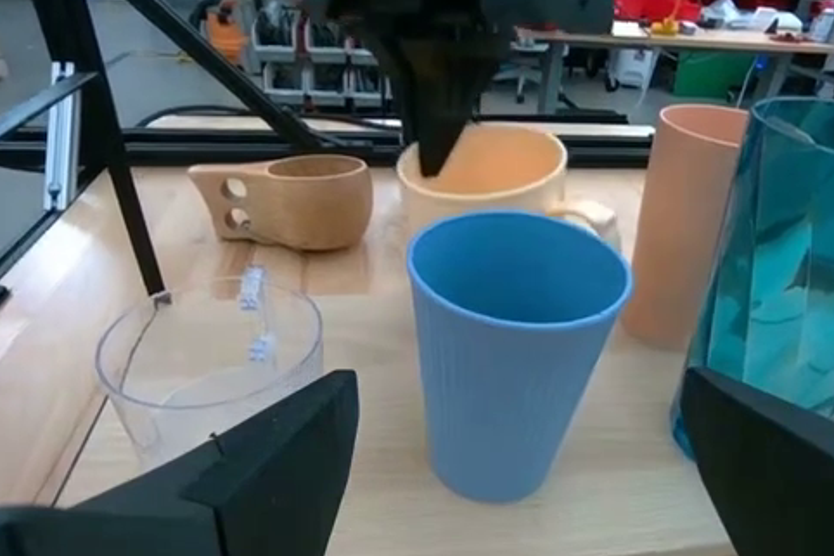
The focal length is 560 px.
Gripper shoves the tan mug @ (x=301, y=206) sideways, camera view: which way does it go, left or right? -> left
Sweeping across the picture rightward, which of the blue cup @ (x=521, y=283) or the tan mug gets touched first? -> the tan mug
